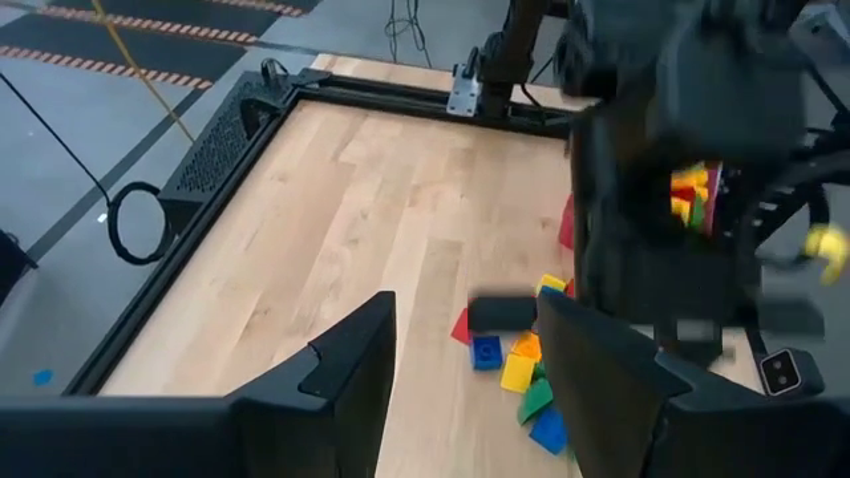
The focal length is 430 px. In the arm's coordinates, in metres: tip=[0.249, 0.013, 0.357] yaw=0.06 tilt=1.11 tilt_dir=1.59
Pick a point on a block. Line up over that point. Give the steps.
Block: pixel (518, 372)
Where the gripper would land: below the image
Gap right in the image ≈ 0.114 m
Gap up in the image ≈ 0.158 m
Image right, in the arm's axes = (cos(yaw), sin(yaw)) = (cos(0.06), sin(0.06)) = (0.998, 0.060)
Image up, in the arm's axes = (-sin(yaw), cos(yaw)) = (-0.060, 0.998)
Move = gap right · image right + gap up · image up = 0.114 · (0.998, 0.060) + 0.158 · (-0.060, 0.998) = (0.104, 0.165) m
New position = tip + move = (0.249, 0.013) + (0.104, 0.165) = (0.353, 0.178) m
Distance to move = √(0.104² + 0.165²) = 0.195 m
Lined up before moving (within 0.02 m)? 0.195 ≥ 0.02, so no
